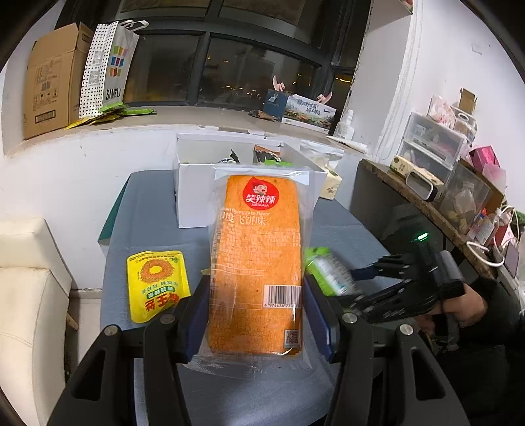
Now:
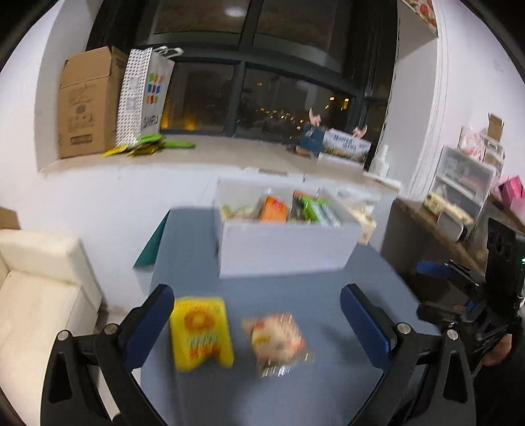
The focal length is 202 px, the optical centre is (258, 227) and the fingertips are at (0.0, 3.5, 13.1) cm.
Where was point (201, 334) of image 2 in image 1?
[157, 283]
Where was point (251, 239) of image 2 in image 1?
[208, 181]
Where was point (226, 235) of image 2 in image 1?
[182, 177]
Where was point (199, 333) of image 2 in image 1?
[155, 283]
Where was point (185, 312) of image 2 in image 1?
[142, 264]
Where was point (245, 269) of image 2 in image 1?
[204, 217]
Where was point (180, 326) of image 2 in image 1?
[137, 278]
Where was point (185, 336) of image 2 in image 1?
[141, 287]
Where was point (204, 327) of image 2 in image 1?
[161, 277]
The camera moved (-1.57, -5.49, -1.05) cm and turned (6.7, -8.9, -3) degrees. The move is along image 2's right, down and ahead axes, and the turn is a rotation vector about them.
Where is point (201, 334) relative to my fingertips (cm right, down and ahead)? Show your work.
Match in image 1: (157, 283)
Lens distortion: too large to triangulate
Estimated depth ~ 23.8 cm
Right of the camera ~ -7.8 cm
Down from the camera ~ 14.5 cm
Offset = (right, down, depth) - fingertips = (-7.8, 14.5, 23.8) - (0.0, 3.5, 13.1) = (-7.8, 11.0, 10.7) cm
Would closing now pinch that exact spot? no
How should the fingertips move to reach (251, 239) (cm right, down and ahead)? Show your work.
Match in image 1: (208, 181)
Lens distortion: small
With the camera's turn undone = (208, 181) rotated by (-6.7, 8.9, 3) degrees = (243, 205)
Disparity in y = 205 - 239 = -34 px
Pixels from centre = 205 - 227 = -22 px
Depth = (focal length * move down - pixels from centre * move ahead) / disparity = (202 * (-5.49) - (-22) * (-1.05)) / (-34) = (-1108.98 - 23.1) / (-34) = -1132.08 / (-34) = 33.3 cm
Right of the camera = (x - centre x) * depth / focal length = (251 - 258) * 33.3 / 202 = -1.2 cm
Down from the camera = (y - centre y) * depth / focal length = (239 - 227) * 33.3 / 202 = 2.0 cm
Offset = (right, down, depth) - fingertips = (-1.2, 2.0, 33.3) - (0.0, 3.5, 13.1) = (-1.2, -1.5, 20.2) cm
Would closing now pinch that exact spot? no
